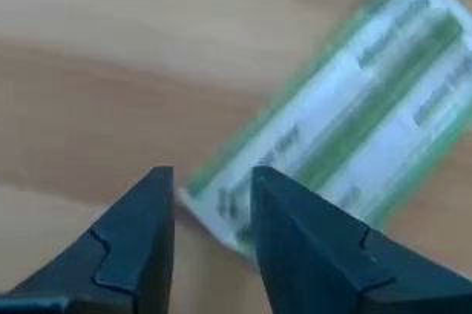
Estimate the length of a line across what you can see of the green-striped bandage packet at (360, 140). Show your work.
True size ≈ 4.1 cm
Opposite edges: (294, 76), (411, 191)
Apparent size = √((411 - 294)² + (191 - 76)²) = 164 px
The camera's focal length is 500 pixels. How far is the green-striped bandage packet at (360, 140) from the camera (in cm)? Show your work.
Distance from the camera = focal length · true size / apparent size = 500 · 4.1 / 164 = 12.5 cm
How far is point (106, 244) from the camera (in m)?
0.070
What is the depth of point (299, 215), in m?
0.080
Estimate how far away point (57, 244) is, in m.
0.112
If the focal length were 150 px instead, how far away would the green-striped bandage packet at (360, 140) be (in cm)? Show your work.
Distance from the camera = focal length · true size / apparent size = 150 · 4.1 / 164 = 3.8 cm
